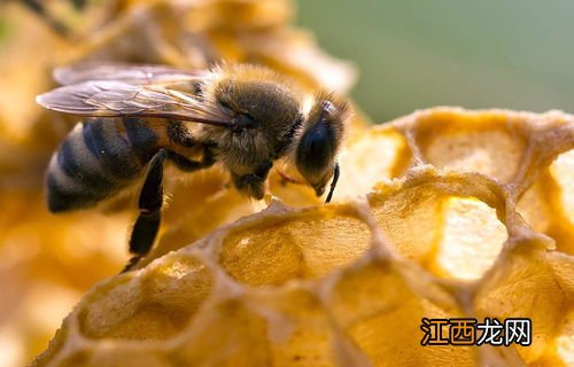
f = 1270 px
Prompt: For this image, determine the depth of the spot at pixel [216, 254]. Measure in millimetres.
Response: Roughly 44 mm

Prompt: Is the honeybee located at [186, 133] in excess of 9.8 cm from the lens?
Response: No

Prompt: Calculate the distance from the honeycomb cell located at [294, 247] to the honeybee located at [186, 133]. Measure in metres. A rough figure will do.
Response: Roughly 0.01 m

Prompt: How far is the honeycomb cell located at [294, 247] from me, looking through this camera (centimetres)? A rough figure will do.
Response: Roughly 5 cm

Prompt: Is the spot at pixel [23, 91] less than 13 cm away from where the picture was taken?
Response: Yes

